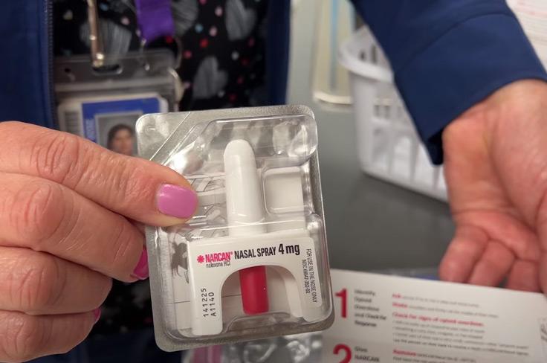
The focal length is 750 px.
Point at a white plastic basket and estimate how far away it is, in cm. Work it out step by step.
Position in the image: (386, 122)
Endpoints: (351, 39), (419, 192)
Size in pixels = sqrt((419 - 351)^2 + (192 - 39)^2) = 167 px
True size: about 11.8 cm
Distance = focal length * true size / size in pixels = 750 * 11.8 / 167 = 53.0 cm
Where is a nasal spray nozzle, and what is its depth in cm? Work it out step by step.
Position in the image: (245, 217)
Endpoints: (236, 140), (257, 312)
Size in pixels = sqrt((257 - 236)^2 + (312 - 140)^2) = 173 px
True size: about 7.1 cm
Distance = focal length * true size / size in pixels = 750 * 7.1 / 173 = 30.8 cm
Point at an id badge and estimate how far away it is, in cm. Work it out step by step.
Position in the image: (115, 96)
Endpoints: (57, 111), (179, 79)
Size in pixels = sqrt((179 - 57)^2 + (111 - 79)^2) = 126 px
True size: about 7.0 cm
Distance = focal length * true size / size in pixels = 750 * 7.0 / 126 = 41.7 cm
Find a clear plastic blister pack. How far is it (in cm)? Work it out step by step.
Position in the image: (239, 226)
Endpoints: (239, 110), (239, 340)
Size in pixels = 340 - 110 = 230 px
True size: about 9.5 cm
Distance = focal length * true size / size in pixels = 750 * 9.5 / 230 = 31.0 cm
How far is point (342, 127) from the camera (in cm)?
60.5
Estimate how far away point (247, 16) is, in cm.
44.6
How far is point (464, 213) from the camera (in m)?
0.449
